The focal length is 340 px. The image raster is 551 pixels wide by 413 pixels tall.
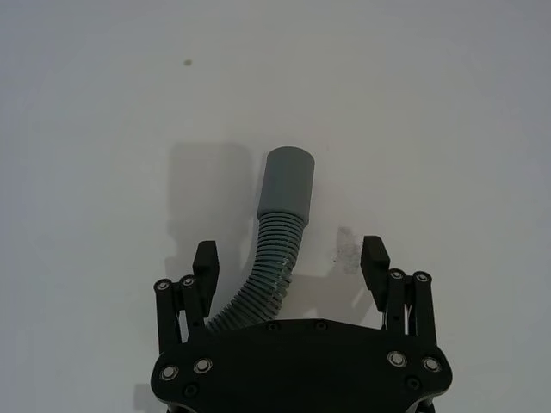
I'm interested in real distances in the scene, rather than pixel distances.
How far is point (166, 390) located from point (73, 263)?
112mm

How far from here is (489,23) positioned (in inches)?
9.60

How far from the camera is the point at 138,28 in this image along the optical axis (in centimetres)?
23.2

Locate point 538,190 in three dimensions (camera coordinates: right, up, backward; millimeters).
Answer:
(155, 9, -199)

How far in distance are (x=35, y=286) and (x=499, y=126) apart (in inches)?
11.17

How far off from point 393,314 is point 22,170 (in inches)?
8.31

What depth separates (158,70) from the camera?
0.220 metres

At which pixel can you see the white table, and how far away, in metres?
(430, 103), 0.218 metres

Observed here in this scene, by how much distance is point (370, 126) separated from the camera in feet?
0.689

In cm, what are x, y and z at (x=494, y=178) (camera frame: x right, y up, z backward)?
(13.0, 1.7, -20.0)

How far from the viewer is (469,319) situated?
0.565 feet

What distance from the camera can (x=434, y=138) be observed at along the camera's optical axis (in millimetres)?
209

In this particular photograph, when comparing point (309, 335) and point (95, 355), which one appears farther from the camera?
point (95, 355)

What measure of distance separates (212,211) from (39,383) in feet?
0.375

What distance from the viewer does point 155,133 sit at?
0.204m

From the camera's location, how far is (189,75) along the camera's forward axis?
0.219 m

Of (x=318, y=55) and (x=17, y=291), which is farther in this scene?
(x=318, y=55)

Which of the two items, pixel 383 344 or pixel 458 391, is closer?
pixel 383 344
